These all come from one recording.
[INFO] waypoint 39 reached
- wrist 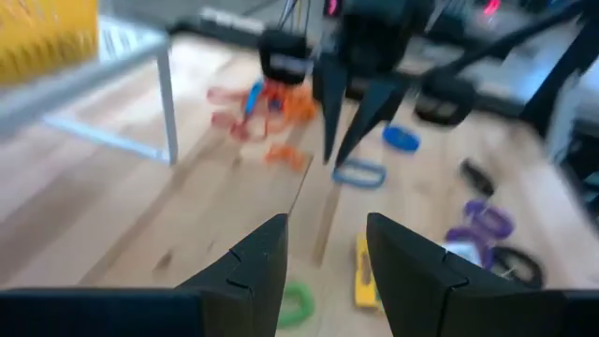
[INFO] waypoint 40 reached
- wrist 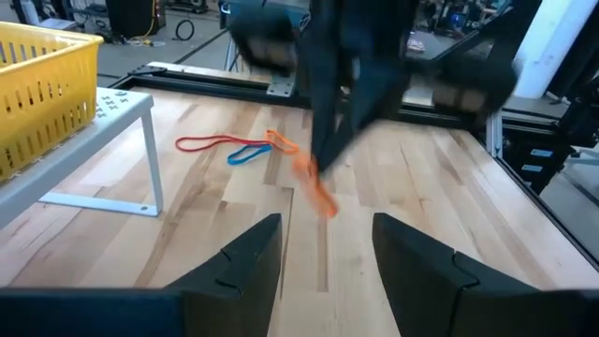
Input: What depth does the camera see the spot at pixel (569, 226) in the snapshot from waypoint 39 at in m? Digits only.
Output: 0.370
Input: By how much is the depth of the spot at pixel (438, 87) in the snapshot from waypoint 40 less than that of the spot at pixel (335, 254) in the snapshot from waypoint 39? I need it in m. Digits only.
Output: 0.093
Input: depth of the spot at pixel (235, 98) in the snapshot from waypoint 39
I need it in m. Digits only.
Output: 0.470
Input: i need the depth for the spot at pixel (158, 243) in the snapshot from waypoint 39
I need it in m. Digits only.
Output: 0.265
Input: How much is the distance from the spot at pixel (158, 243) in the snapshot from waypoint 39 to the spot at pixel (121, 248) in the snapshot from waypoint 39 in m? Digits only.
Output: 0.030
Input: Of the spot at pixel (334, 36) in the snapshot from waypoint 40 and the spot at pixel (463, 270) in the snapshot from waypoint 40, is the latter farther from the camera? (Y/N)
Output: N
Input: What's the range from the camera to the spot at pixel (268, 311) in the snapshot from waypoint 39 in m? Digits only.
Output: 0.072
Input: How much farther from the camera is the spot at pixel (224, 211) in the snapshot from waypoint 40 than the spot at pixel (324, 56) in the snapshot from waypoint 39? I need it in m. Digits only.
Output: 0.100
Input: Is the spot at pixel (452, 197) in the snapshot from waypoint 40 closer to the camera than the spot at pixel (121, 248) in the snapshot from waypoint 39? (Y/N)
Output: N
